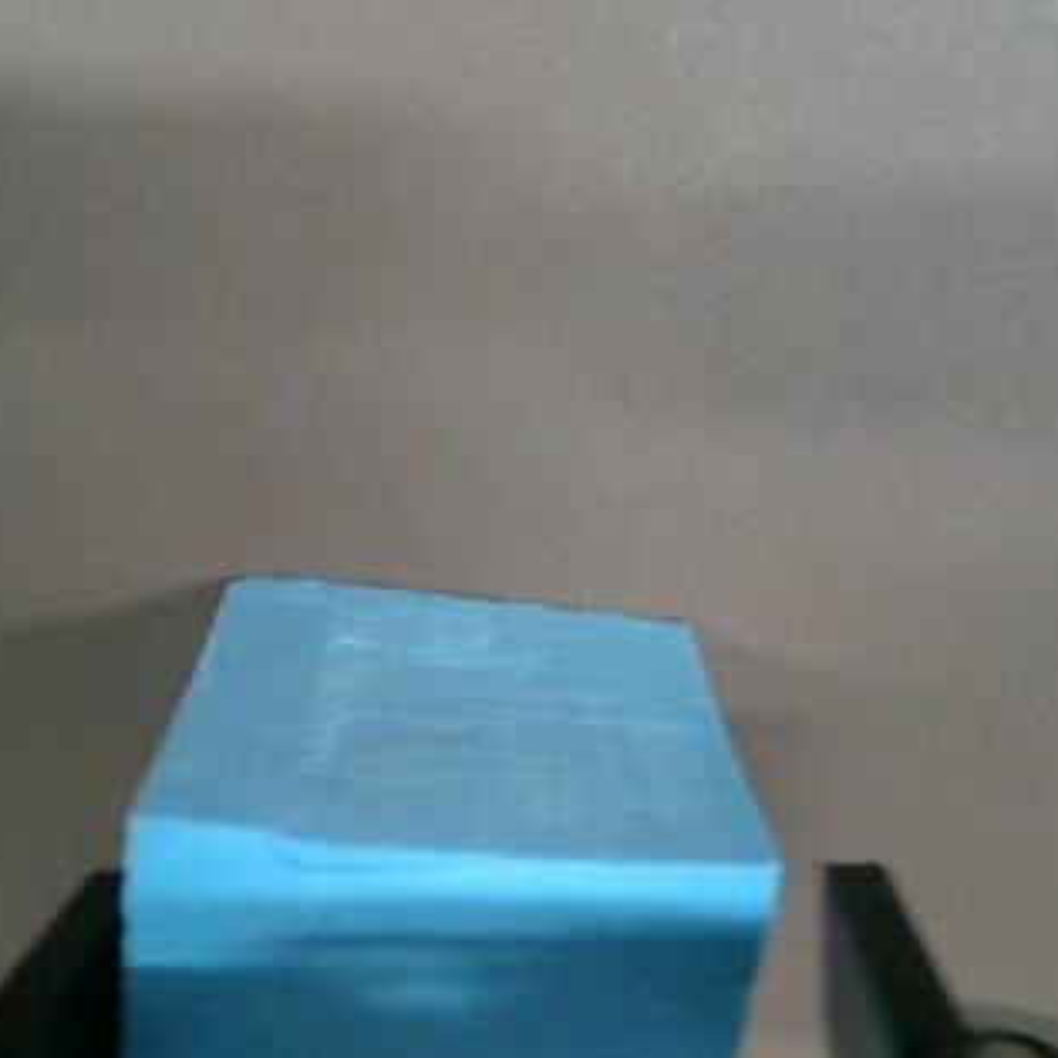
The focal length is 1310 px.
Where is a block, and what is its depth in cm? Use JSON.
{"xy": [453, 874], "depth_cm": 12.0}
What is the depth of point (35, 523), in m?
0.17
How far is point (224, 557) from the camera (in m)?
0.17
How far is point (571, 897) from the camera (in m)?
0.12
